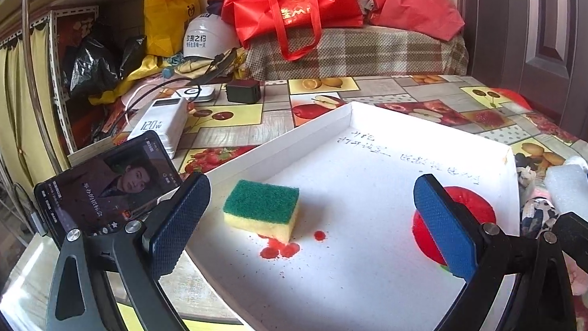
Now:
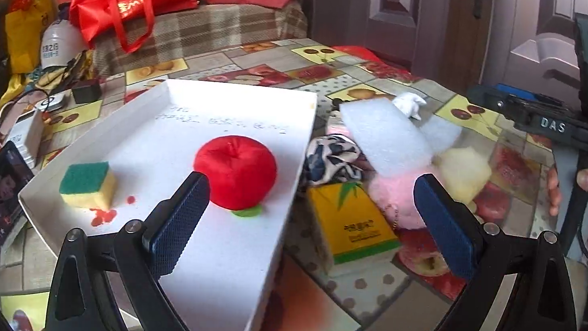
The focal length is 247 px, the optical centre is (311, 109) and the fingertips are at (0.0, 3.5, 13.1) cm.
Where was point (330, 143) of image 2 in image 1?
[548, 209]
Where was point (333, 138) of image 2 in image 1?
[546, 203]
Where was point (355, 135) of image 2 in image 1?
[557, 202]
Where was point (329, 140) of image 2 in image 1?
[545, 205]
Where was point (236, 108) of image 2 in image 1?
[427, 147]
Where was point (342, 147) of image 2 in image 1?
[556, 211]
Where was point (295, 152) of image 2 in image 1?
[501, 209]
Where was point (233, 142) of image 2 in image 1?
[463, 195]
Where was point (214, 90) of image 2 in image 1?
[403, 123]
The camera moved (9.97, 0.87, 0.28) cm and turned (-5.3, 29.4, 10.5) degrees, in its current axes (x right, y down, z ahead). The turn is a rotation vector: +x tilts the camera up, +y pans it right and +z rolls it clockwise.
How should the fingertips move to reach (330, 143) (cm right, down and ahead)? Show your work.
In image 1: (548, 209)
Lens distortion: too large to triangulate
Depth by eye: about 19.5 cm
Right of the camera = (x - centre x) * depth / focal length = (330 - 311) * 19.5 / 247 = 1.5 cm
Down from the camera = (y - centre y) * depth / focal length = (143 - 109) * 19.5 / 247 = 2.7 cm
From the fingertips = (right, down, depth) - fingertips = (1.5, 2.7, 19.5) - (0.0, 3.5, 13.1) = (1.5, -0.8, 6.4) cm
Between the fingers? no
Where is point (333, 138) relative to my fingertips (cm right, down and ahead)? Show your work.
In image 1: (546, 203)
Lens distortion: too large to triangulate
Depth by eye: about 20.3 cm
Right of the camera = (x - centre x) * depth / focal length = (333 - 311) * 20.3 / 247 = 1.8 cm
Down from the camera = (y - centre y) * depth / focal length = (138 - 109) * 20.3 / 247 = 2.4 cm
From the fingertips = (right, down, depth) - fingertips = (1.8, 2.4, 20.3) - (0.0, 3.5, 13.1) = (1.8, -1.1, 7.2) cm
Between the fingers? no
